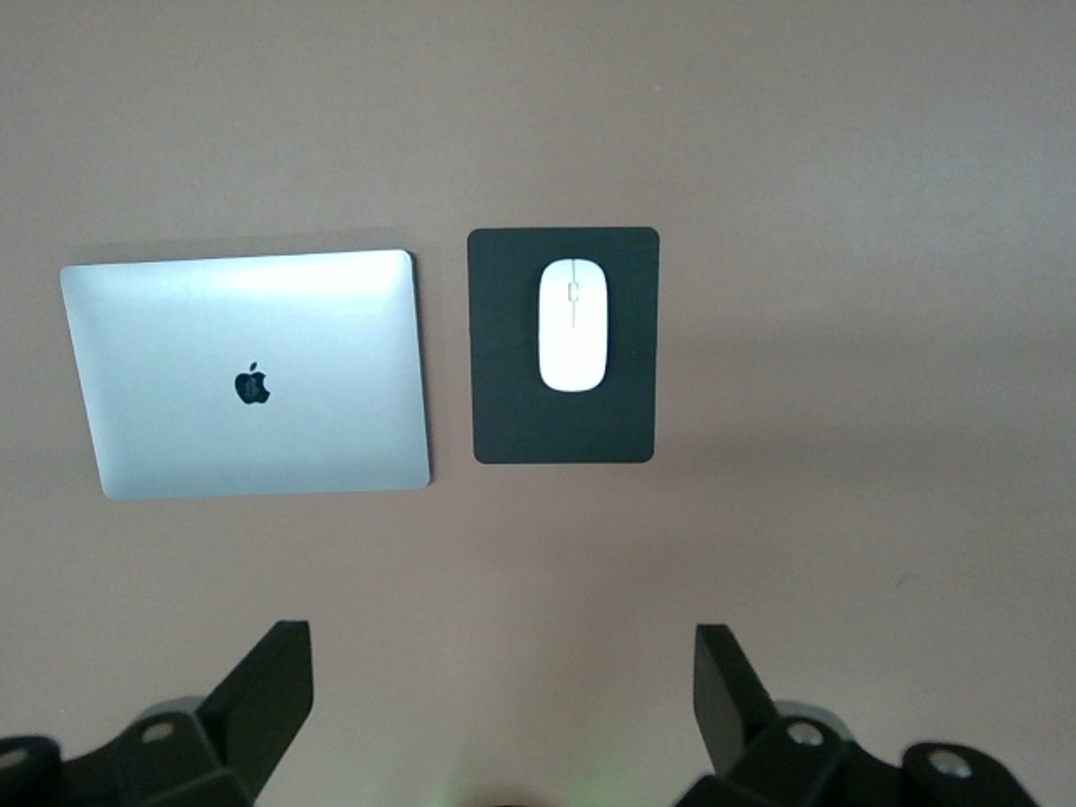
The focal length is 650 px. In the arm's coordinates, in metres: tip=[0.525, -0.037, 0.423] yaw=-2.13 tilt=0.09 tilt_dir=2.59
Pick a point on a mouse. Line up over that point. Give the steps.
Mouse: pixel (574, 325)
Spot straight below the gripper: (531, 394)
Gap right in the image ≈ 0.040 m
Gap up in the image ≈ 0.061 m
Image right, in the arm's axes = (cos(yaw), sin(yaw)) = (cos(-2.13), sin(-2.13)) = (-0.531, -0.848)
Image up, in the arm's axes = (-sin(yaw), cos(yaw)) = (0.848, -0.531)
Move = gap right × image right + gap up × image up = 0.040 × (-0.531, -0.848) + 0.061 × (0.848, -0.531) = (0.030, -0.066) m
New position = tip + move = (0.525, -0.037) + (0.030, -0.066) = (0.555, -0.103) m
Distance to move = √(0.030² + (-0.066)²) = 0.072 m
Lined up before moving (within 0.02 m)? 0.072 ≥ 0.02, so no
